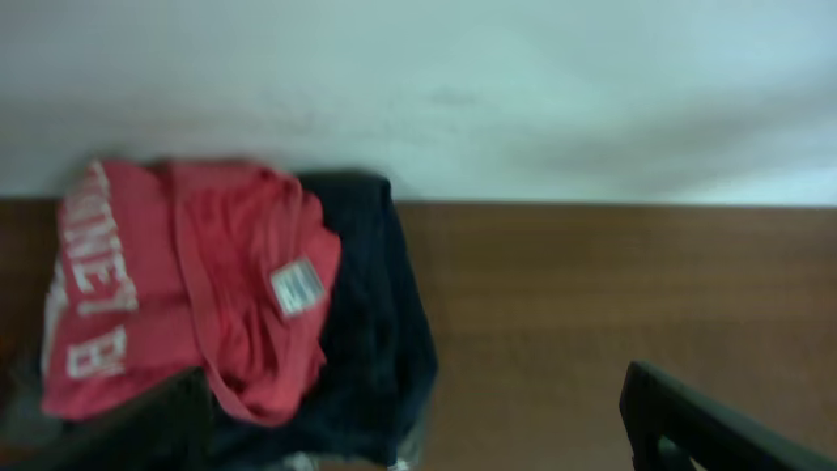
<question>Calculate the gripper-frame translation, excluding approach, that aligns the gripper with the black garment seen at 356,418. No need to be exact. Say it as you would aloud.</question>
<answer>Left: two inches, down: eight inches</answer>
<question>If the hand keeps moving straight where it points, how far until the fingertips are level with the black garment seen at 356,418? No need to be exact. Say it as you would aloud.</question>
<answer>Six inches</answer>
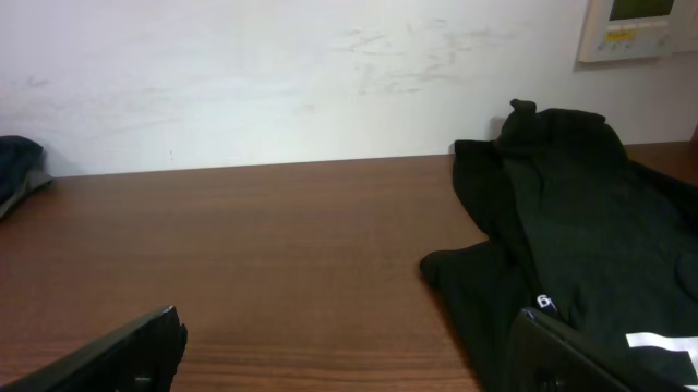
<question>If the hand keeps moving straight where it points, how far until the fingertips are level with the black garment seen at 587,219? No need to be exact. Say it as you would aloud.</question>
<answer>Eleven inches</answer>
